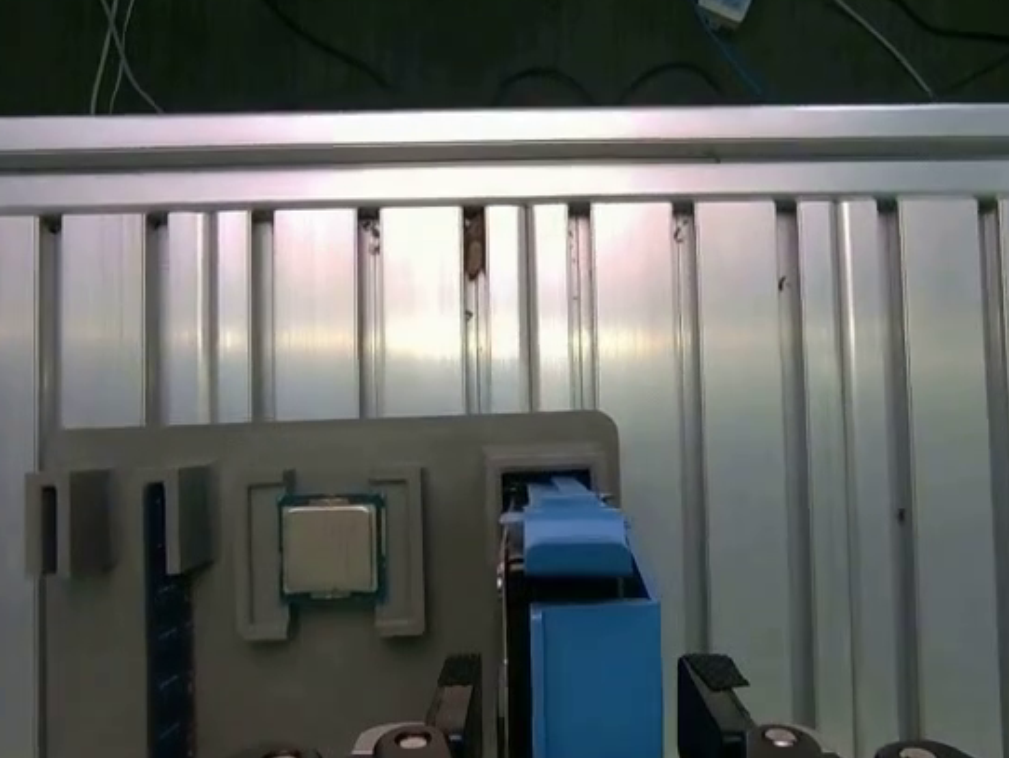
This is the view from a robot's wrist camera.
- Looking at the picture, what's the actual width of the square silver chip at (328, 537)? Tell me briefly.
- About 3.3 cm, judging by the image.
- Could you estimate how far the square silver chip at (328, 537) is from the camera? Tell me briefly.
- Approximately 25.3 cm.
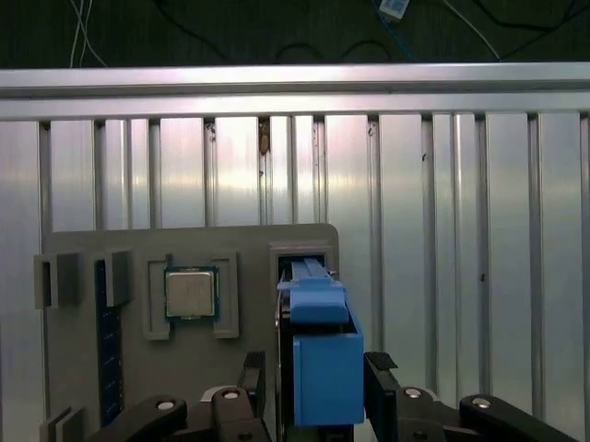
- Could you estimate how far the square silver chip at (189, 287) is from the camera? Tell me briefly.
- Approximately 24.4 cm.
